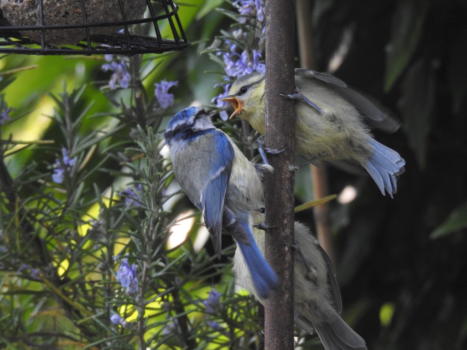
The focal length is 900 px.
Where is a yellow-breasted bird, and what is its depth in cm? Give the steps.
Pixel: (327, 121)
Edges: (236, 79), (404, 161)
Size in the image = √((404 - 236)² + (161 - 79)²) = 187 px
Actual size ≈ 10.0 cm
Depth = focal length × actual size / size in the image = 900 × 10.0 / 187 = 48.1 cm
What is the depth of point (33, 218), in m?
0.489
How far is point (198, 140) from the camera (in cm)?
50.3
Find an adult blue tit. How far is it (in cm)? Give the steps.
Pixel: (220, 185)
Edges: (183, 110), (270, 289)
Size in the image = √((270 - 183)² + (289 - 110)²) = 199 px
Actual size ≈ 10.7 cm
Depth = focal length × actual size / size in the image = 900 × 10.7 / 199 = 48.4 cm
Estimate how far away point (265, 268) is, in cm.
41.6
